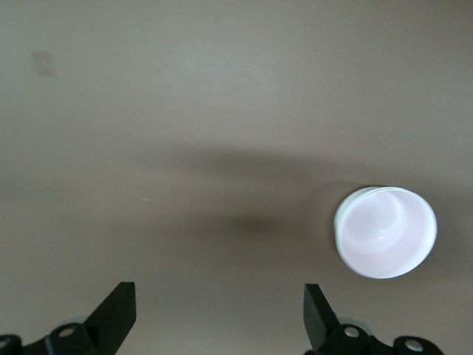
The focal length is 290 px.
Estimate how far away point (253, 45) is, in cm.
34.5
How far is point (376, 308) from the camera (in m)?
0.432
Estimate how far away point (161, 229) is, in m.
0.407
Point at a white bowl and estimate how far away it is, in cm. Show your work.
Location: (385, 225)
Opposite edges: (335, 232), (436, 232)
Size in pixels = 436 - 335 = 101 px
Actual size: about 12.2 cm
Depth = focal length * actual size / size in pixels = 290 * 12.2 / 101 = 35.0 cm
